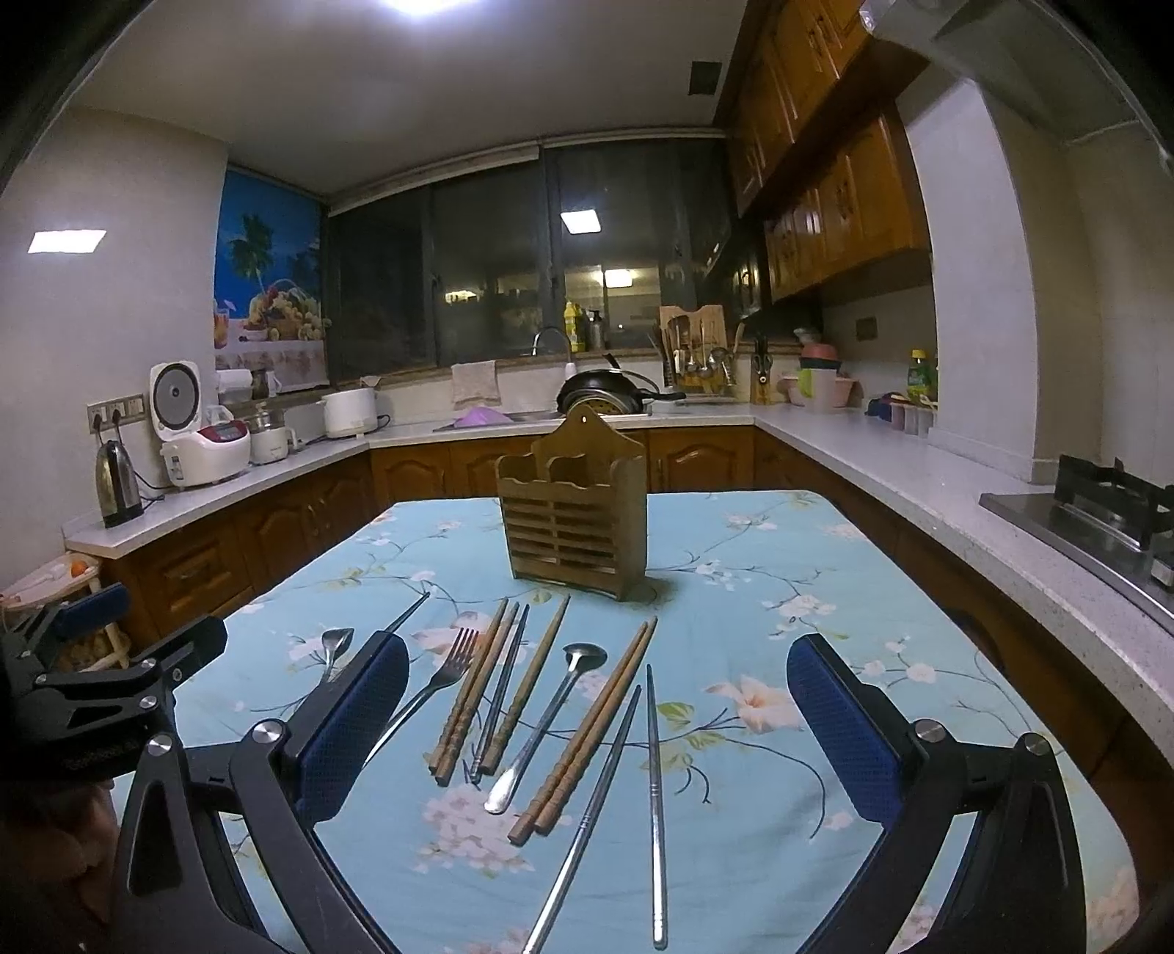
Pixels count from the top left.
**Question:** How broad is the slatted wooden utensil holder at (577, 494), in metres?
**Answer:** About 0.156 metres, judging by the image.

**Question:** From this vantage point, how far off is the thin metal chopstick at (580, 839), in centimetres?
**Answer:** 18.7 centimetres.

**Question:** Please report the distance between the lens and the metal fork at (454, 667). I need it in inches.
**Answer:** Roughly 13.5 inches from the viewpoint.

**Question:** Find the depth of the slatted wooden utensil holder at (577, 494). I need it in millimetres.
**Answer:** Its depth is about 434 millimetres.

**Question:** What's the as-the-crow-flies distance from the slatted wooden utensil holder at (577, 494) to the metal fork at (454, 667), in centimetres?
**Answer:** About 19.6 centimetres.

